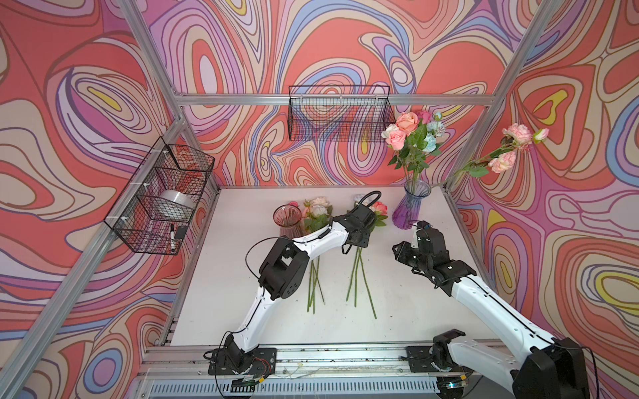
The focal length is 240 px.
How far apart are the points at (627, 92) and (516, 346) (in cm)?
60.5
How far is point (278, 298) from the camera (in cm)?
58.1
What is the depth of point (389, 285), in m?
0.913
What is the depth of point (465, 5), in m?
0.737
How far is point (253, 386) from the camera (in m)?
0.721
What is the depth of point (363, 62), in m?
0.858
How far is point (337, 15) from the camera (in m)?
0.757
